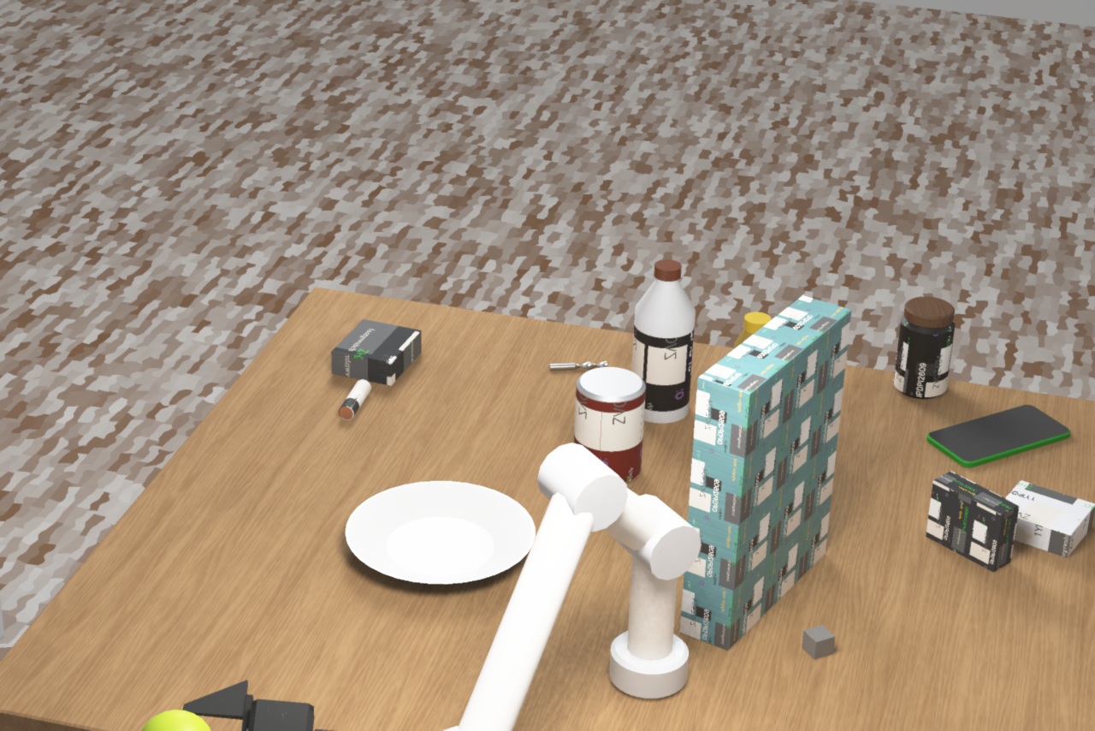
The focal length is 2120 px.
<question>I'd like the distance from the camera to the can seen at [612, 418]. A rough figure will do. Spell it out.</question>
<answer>Two hundred twenty-three centimetres</answer>
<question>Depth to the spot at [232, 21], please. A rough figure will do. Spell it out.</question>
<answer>Six hundred thirty-nine centimetres</answer>
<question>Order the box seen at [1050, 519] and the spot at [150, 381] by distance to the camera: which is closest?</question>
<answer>The box seen at [1050, 519]</answer>
